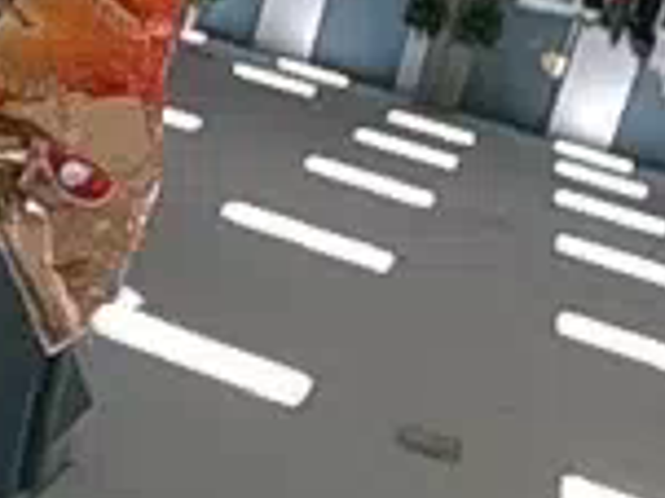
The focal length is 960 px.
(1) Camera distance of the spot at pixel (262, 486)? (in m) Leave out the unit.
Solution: 3.58
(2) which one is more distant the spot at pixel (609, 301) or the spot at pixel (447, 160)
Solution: spot at pixel (447, 160)
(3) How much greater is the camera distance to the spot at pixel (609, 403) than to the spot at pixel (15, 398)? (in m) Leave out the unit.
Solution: 3.64
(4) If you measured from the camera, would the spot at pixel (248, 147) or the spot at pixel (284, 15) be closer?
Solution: spot at pixel (248, 147)
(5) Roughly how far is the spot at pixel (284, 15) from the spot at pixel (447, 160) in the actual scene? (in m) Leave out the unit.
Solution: 4.47
